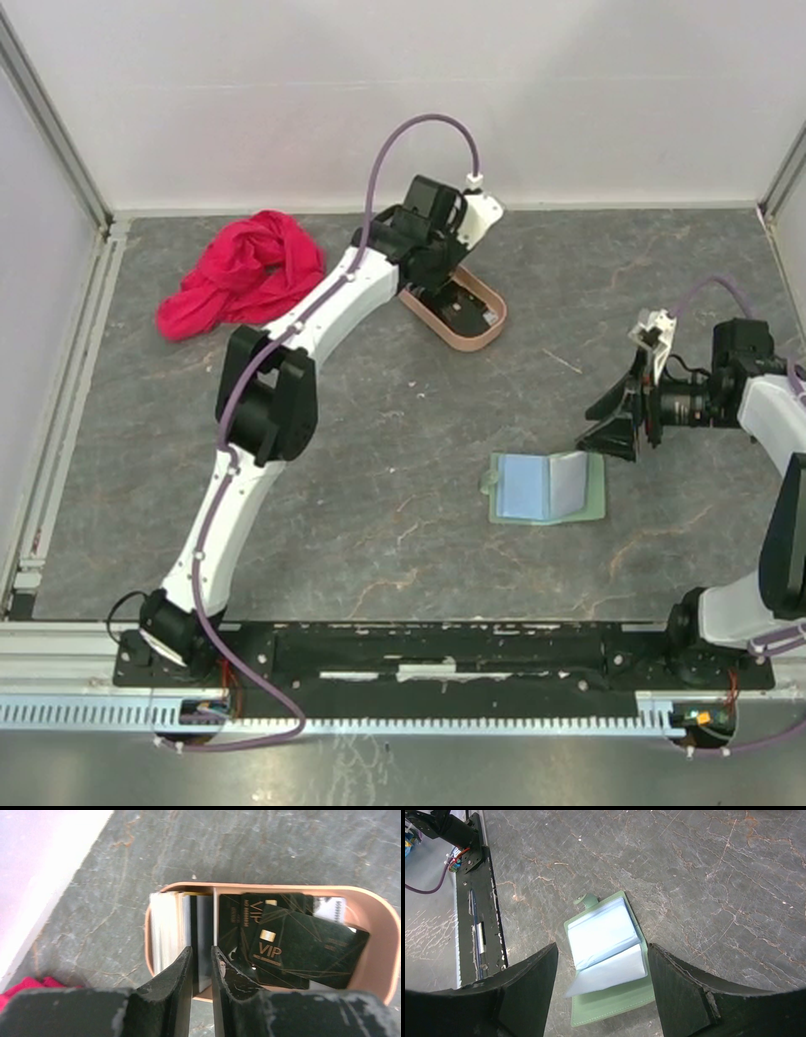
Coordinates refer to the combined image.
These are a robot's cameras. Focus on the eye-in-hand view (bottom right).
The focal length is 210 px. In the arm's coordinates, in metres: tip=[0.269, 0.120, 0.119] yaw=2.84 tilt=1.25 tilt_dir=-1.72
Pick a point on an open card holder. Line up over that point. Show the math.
Open card holder: pixel (608, 966)
Spot straight below the gripper: (635, 962)
Offset right in the image ≈ -0.038 m
Offset up in the image ≈ 0.001 m
Image right, in the arm's axes = (cos(yaw), sin(yaw)) = (cos(2.84), sin(2.84)) = (-0.955, 0.297)
Image up, in the arm's axes = (-sin(yaw), cos(yaw)) = (-0.297, -0.955)
Move = offset right * image right + offset up * image up = -0.038 * (-0.955, 0.297) + 0.001 * (-0.297, -0.955) = (0.036, -0.012) m
Goal = tip + move = (0.269, 0.120) + (0.036, -0.012) = (0.305, 0.108) m
Length of the move = sqrt(0.036^2 + (-0.012)^2) = 0.038 m
Lined up before moving (within 0.02 m)? 0.038 >= 0.02, so no
